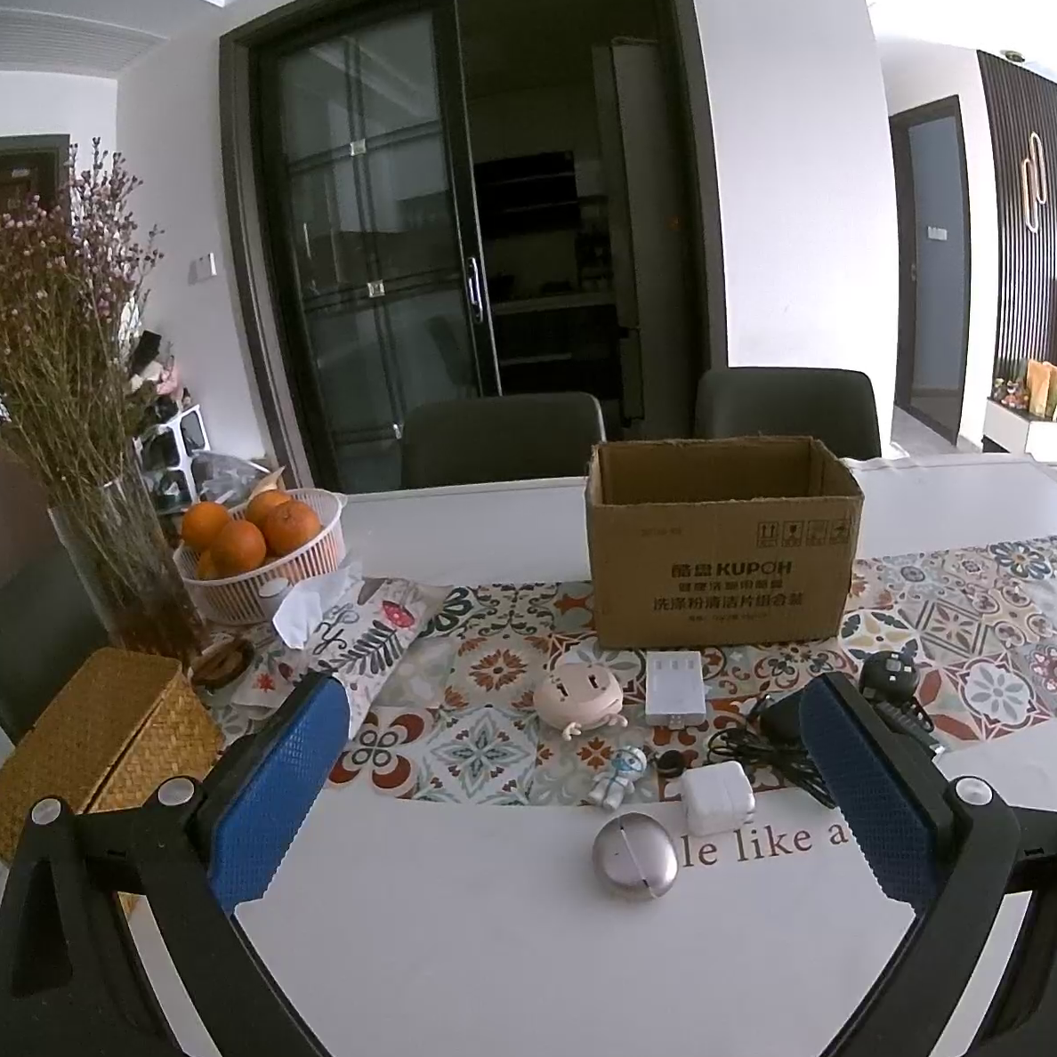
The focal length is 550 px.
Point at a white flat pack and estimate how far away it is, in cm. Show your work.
Location: (674, 687)
Edge pixels: (644, 689), (706, 689)
Size in the image = 706 - 644 = 62 px
Physical size ≈ 5.1 cm
Depth = focal length * physical size / size in the image = 550 * 5.1 / 62 = 45.2 cm
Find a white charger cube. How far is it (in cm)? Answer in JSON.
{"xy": [716, 798], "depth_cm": 31.8}
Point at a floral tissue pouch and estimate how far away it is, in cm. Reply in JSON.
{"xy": [367, 638], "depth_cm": 47.0}
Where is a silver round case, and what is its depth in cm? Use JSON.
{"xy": [634, 843], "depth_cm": 29.7}
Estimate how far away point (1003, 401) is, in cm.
212.5
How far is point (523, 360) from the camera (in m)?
1.910
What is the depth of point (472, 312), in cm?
163.6
